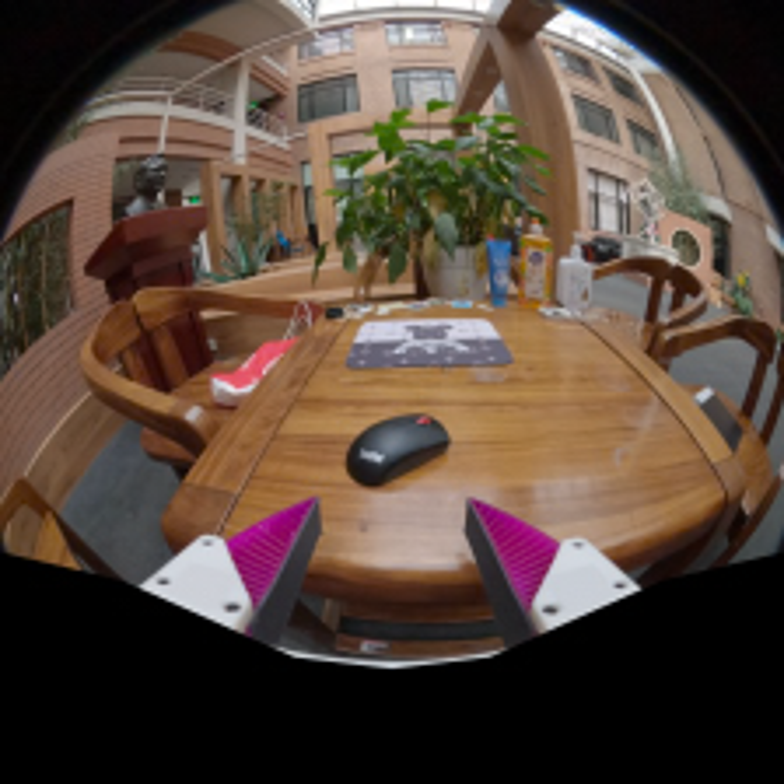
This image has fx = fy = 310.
### How long does the mouse measure from end to end? (Unit: cm)
9.3

### Camera distance of the leafy green plant? (Unit: cm)
91.0

### Which is closest to the camera between the flat rectangular mat and the mouse?
mouse

### What is the direct line distance between the mouse seen at x=397, y=446 and the flat rectangular mat seen at x=425, y=344? (Unit: cm)
27.3

